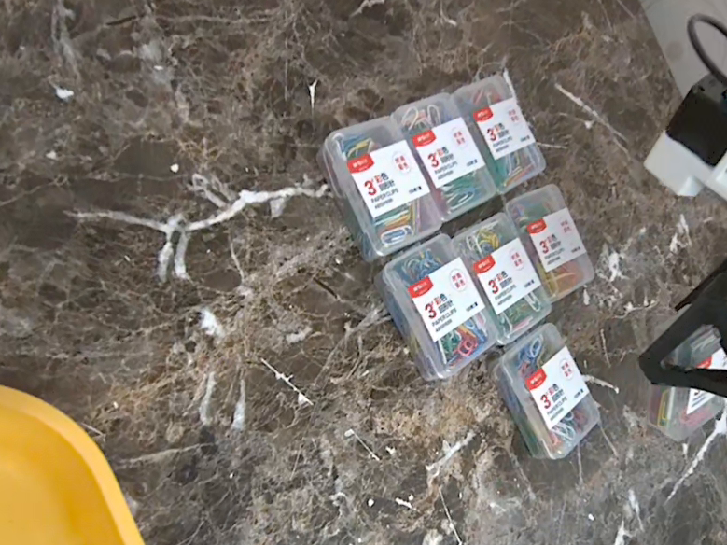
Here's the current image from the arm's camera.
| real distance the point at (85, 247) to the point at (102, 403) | 3 inches |
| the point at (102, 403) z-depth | 11 inches |
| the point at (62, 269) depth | 11 inches |
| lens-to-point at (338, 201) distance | 15 inches |
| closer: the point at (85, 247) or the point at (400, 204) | The point at (85, 247) |
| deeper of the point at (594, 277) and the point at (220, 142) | The point at (594, 277) |
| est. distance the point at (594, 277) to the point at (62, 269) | 14 inches |
